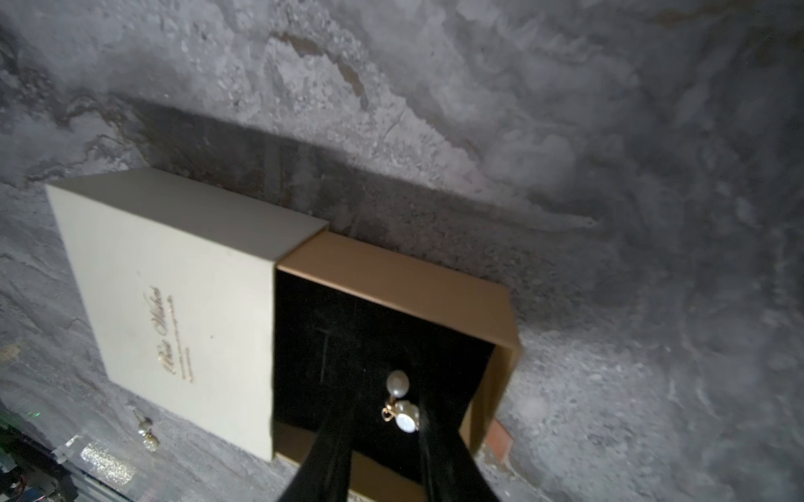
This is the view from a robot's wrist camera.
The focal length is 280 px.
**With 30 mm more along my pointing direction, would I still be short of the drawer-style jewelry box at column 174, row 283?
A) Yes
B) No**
B) No

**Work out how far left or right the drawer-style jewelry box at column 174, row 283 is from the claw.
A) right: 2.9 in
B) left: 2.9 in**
B) left: 2.9 in

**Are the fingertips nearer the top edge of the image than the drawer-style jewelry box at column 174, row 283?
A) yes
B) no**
B) no

